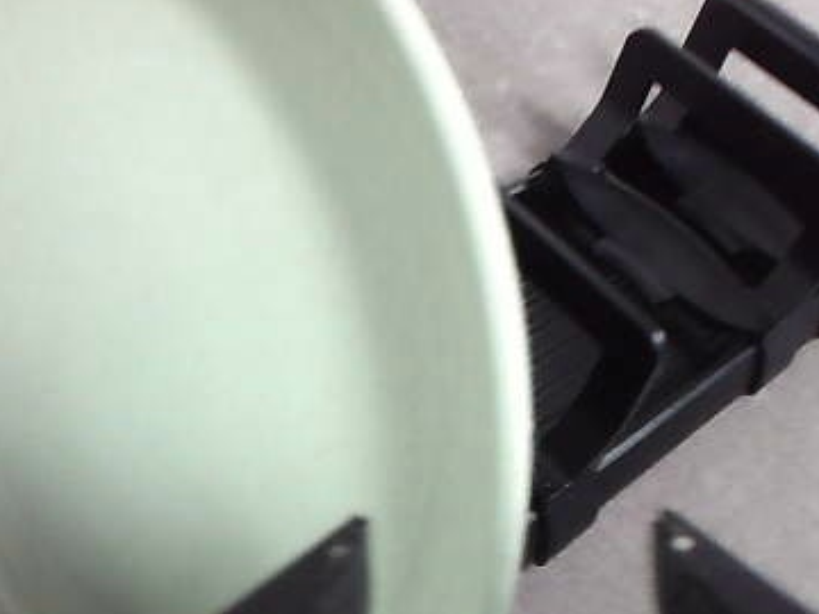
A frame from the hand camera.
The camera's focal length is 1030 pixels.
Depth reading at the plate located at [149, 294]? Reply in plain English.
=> In this image, the depth of the plate is roughly 19 centimetres.
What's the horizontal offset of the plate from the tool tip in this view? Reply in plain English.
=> Laterally, the plate lies away from the gripper tips by 7 centimetres to the left.
